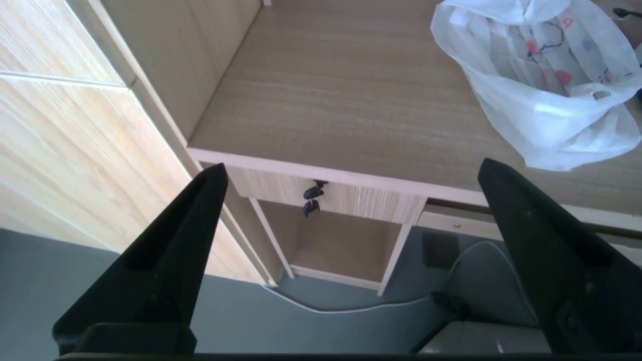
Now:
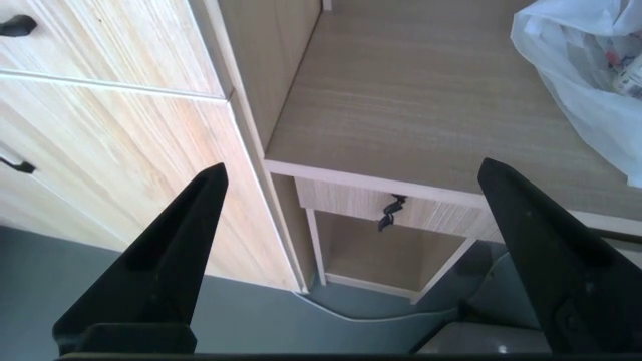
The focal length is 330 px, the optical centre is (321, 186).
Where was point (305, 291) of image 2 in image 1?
[273, 284]
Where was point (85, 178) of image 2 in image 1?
[32, 171]
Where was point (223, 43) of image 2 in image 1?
[113, 33]
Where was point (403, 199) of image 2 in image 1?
[322, 184]
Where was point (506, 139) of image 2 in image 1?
[419, 125]
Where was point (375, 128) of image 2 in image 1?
[296, 117]
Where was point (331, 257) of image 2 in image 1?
[295, 250]
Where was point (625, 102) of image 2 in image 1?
[513, 85]
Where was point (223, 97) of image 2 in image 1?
[124, 85]
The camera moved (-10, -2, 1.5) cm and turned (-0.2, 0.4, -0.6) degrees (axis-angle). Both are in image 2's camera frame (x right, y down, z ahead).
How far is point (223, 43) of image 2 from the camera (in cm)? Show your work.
In image 1: (113, 33)
Lens distortion: small
Without the rotation = (113, 33) rotated by (0.2, -0.4, 0.6) degrees = (111, 29)
Parallax in x = 111 - 223 = -112 px
Pixels from centre = 111 - 321 = -210 px
Depth = (focal length · move right - pixels from centre · move ahead) / parallax = (330 · (-10) - (-210) · 1.5) / (-112) = (-3300 - (-315)) / (-112) = -2985 / (-112) = 26.7 cm
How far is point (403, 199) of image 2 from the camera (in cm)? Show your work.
In image 1: (322, 184)
Lens distortion: small
Without the rotation = (322, 184) rotated by (0.2, -0.4, 0.6) degrees = (320, 183)
Parallax in x = 320 - 403 = -83 px
Pixels from centre = 320 - 321 = -1 px
Depth = (focal length · move right - pixels from centre · move ahead) / parallax = (330 · (-10) - (-1) · 1.5) / (-83) = (-3300 - (-1.5)) / (-83) = -3298.5 / (-83) = 39.7 cm
